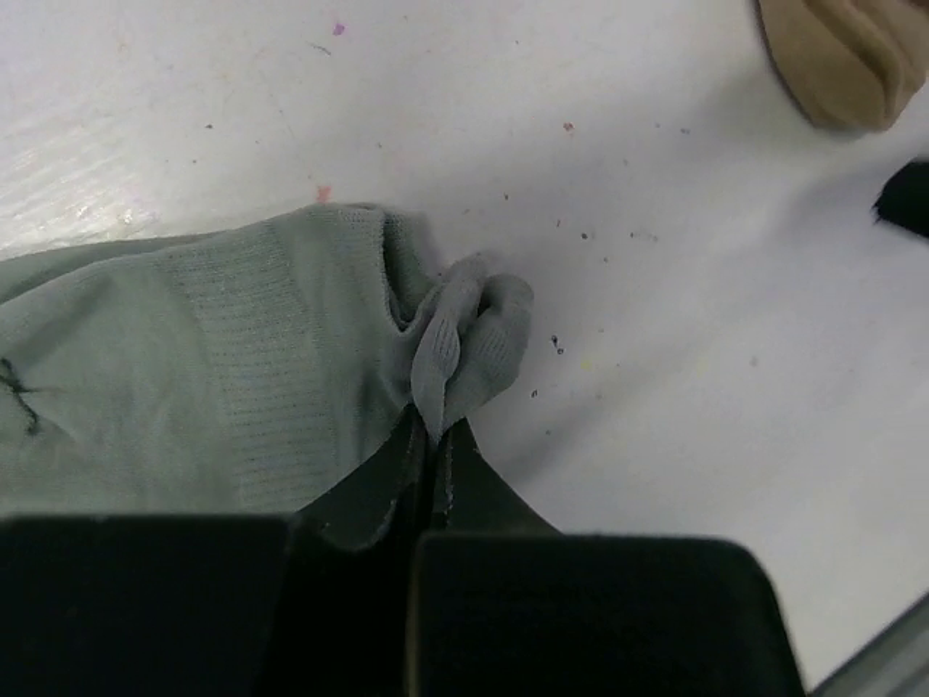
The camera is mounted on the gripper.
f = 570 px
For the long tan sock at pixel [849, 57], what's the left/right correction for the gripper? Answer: Right 11.2 centimetres.
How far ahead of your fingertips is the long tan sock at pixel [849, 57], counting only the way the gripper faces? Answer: 8.2 centimetres.
